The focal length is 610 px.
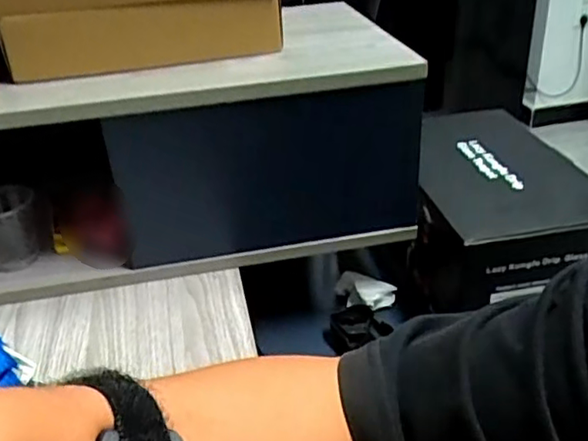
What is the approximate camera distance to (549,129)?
8.064ft

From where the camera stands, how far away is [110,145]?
57.2cm

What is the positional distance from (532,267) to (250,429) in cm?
45.3

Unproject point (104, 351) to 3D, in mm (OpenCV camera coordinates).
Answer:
(-171, 118, 549)

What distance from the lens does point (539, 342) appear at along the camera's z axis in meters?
0.245

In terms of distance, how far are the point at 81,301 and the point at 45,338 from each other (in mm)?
55

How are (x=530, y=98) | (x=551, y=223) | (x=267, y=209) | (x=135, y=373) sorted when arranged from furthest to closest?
1. (x=530, y=98)
2. (x=267, y=209)
3. (x=551, y=223)
4. (x=135, y=373)

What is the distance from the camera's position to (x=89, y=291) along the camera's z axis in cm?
62.1

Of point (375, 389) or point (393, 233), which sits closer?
point (375, 389)

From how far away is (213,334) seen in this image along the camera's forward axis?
56.4cm

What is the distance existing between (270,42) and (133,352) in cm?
38.0

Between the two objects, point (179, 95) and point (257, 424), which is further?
point (179, 95)

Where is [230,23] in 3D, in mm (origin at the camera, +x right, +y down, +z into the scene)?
(-71, -220, 682)

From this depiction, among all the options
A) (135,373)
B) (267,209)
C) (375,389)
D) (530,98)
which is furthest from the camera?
(530,98)

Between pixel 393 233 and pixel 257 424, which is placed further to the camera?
pixel 393 233

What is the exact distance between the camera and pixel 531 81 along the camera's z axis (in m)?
2.239

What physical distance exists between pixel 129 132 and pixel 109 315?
17.7cm

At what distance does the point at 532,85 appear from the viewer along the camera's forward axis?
2.268 meters

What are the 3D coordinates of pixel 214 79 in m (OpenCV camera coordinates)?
(-0.073, -0.130, 0.563)

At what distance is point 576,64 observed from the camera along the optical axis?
231.4 cm

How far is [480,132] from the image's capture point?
0.918 m

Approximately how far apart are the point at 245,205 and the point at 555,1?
1767mm

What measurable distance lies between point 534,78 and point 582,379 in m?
2.221
